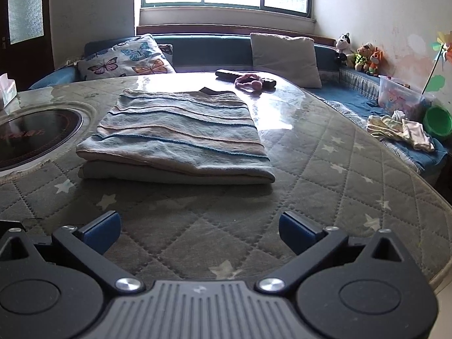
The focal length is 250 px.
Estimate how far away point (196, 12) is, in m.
2.272
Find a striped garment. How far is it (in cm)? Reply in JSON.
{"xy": [198, 137], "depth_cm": 27.2}
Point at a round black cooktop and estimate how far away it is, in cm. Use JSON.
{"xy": [23, 139], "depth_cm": 32.8}
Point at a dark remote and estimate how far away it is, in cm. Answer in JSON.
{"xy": [226, 75], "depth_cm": 61.0}
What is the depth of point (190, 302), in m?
0.049
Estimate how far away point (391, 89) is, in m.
1.283
